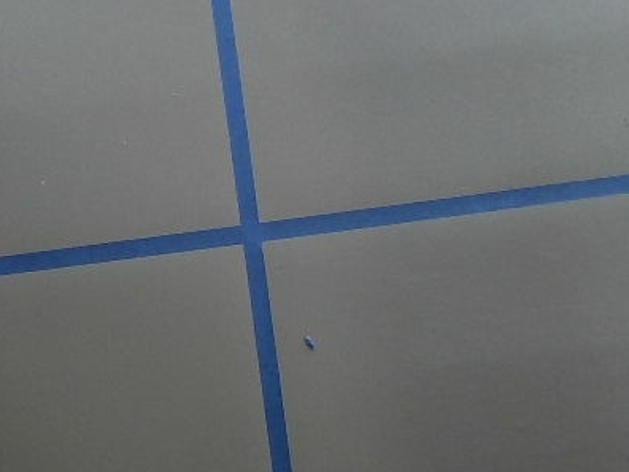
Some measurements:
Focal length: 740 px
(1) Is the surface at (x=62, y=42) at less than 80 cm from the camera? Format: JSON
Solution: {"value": true}
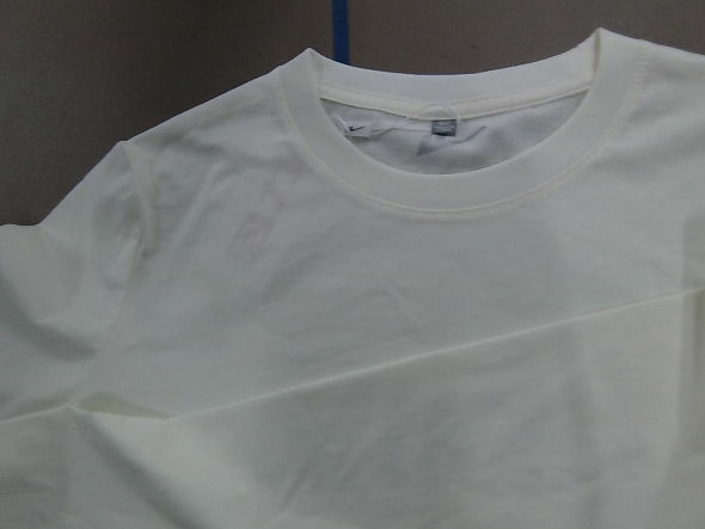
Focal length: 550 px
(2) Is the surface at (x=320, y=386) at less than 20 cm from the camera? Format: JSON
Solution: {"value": false}
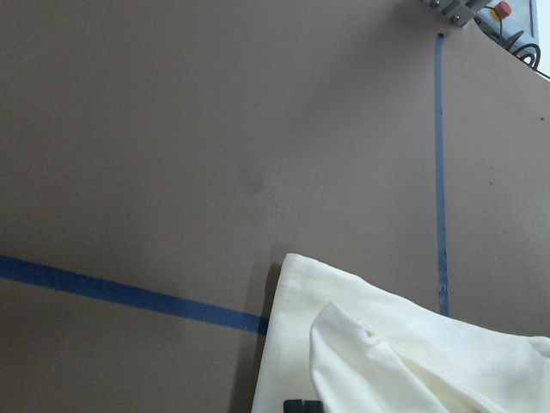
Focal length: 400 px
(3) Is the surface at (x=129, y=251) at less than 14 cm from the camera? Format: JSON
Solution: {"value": false}
